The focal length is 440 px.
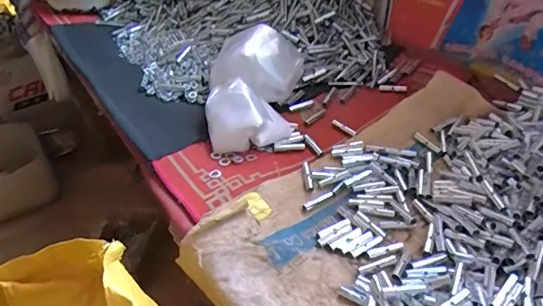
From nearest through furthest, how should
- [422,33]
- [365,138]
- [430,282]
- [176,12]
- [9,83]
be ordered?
[430,282], [365,138], [422,33], [176,12], [9,83]

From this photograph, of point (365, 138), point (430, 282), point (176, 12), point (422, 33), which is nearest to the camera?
point (430, 282)

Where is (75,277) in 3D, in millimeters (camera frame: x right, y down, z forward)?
(-223, 142, 506)

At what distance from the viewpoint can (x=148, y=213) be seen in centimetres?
105.1

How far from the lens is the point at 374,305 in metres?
0.43

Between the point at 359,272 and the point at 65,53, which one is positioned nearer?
the point at 359,272

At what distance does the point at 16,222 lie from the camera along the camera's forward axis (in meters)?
1.14

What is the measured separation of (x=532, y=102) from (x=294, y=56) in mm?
346

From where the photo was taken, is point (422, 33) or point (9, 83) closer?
point (422, 33)

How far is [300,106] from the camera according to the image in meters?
0.68

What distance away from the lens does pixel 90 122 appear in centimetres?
117.1

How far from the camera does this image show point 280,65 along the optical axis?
66.4 cm

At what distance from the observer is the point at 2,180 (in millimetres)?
1060

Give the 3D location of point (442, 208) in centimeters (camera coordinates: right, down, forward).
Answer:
(20.0, 6.5, 51.8)

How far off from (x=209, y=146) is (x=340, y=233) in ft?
0.71

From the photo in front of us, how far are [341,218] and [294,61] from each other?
274 mm

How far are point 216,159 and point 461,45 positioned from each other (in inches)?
17.17

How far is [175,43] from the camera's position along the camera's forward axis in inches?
30.98

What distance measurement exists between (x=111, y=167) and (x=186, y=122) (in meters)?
0.59

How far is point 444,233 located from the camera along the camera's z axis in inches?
19.55

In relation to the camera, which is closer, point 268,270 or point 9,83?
point 268,270

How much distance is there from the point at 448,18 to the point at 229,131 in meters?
0.41

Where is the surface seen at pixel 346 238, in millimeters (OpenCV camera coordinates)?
(84, 96, 499)
